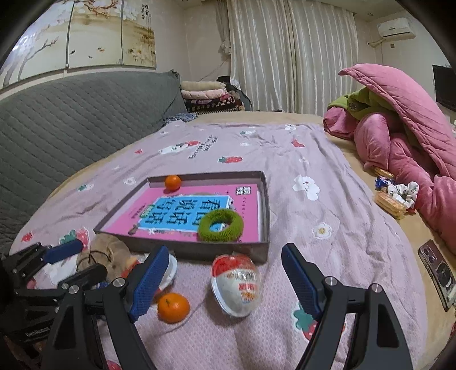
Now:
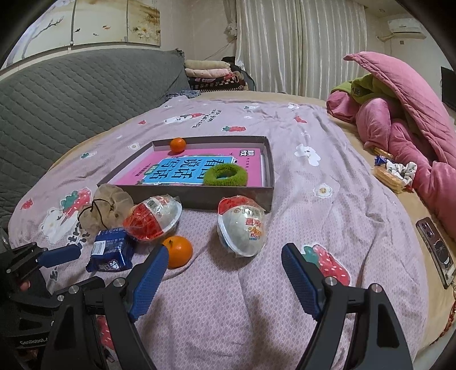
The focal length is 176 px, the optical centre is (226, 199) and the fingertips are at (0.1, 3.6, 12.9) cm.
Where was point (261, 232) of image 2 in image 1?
[254, 294]
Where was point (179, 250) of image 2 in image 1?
[176, 309]
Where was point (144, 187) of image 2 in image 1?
[139, 238]
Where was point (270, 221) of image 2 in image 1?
[266, 275]
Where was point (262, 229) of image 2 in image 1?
[255, 291]
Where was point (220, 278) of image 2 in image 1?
[217, 333]
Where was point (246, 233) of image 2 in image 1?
[239, 298]
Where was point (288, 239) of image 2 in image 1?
[283, 293]
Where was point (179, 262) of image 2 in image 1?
[177, 318]
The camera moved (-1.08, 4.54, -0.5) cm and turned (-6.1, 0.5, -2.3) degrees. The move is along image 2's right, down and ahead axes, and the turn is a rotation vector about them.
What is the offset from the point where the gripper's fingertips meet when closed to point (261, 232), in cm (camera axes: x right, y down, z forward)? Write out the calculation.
Same point in image 1: (254, 294)
Lens distortion: too large to triangulate
Estimated depth ≈ 16.7 cm
Right of the camera = (x − centre x) × depth ÷ focal length = (261 − 226) × 16.7 ÷ 176 = 3.3 cm
Down from the camera = (y − centre y) × depth ÷ focal length = (232 − 199) × 16.7 ÷ 176 = 3.1 cm
Offset = (right, down, depth) − fingertips = (3.3, 3.1, 16.7) − (0.1, 3.6, 12.9) = (3.2, -0.5, 3.8) cm
Between the fingers? no
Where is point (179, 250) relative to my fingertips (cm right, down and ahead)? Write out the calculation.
Same point in image 1: (176, 309)
Lens distortion: too large to triangulate
Estimated depth ≈ 17.0 cm
Right of the camera ≈ -4.8 cm
Down from the camera ≈ 5.3 cm
Offset = (right, down, depth) − fingertips = (-4.8, 5.3, 17.0) − (0.1, 3.6, 12.9) = (-4.9, 1.7, 4.1) cm
Between the fingers? no
